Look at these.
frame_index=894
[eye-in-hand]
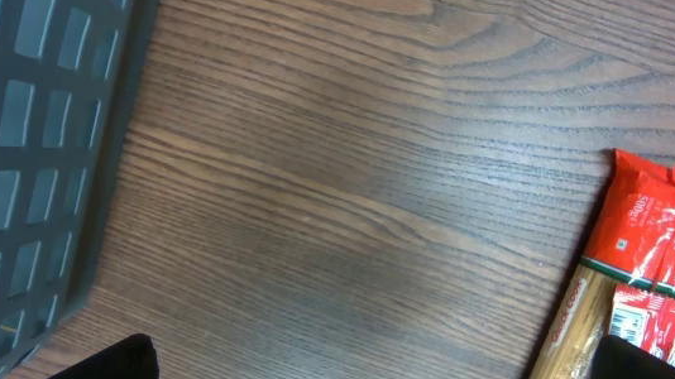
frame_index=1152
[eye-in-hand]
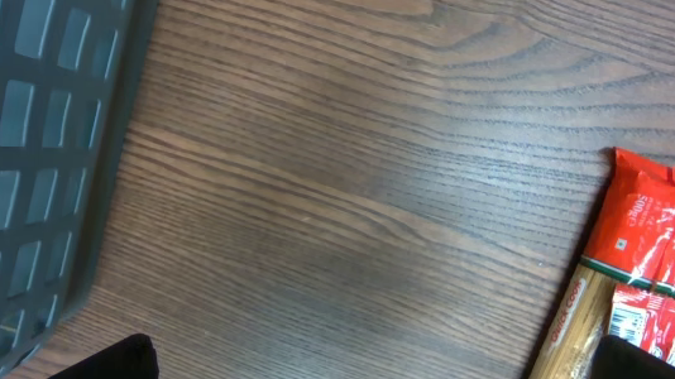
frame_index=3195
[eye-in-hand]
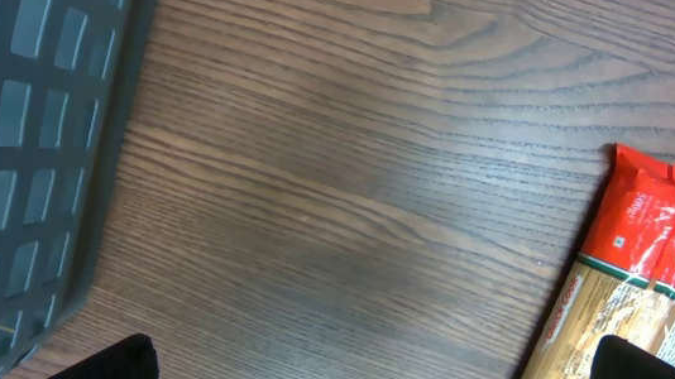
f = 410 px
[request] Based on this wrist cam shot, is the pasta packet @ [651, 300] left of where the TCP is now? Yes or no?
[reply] No.
